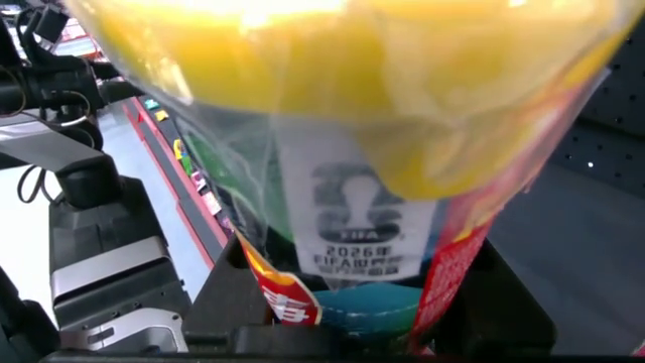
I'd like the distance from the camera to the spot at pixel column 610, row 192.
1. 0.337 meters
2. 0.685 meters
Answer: 1. 0.337 meters
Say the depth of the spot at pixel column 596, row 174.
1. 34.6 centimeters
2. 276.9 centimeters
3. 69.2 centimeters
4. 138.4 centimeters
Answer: 1. 34.6 centimeters
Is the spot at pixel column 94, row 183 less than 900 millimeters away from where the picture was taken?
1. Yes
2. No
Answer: 1. Yes
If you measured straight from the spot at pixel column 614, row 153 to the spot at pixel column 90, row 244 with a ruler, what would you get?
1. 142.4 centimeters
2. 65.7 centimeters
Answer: 2. 65.7 centimeters
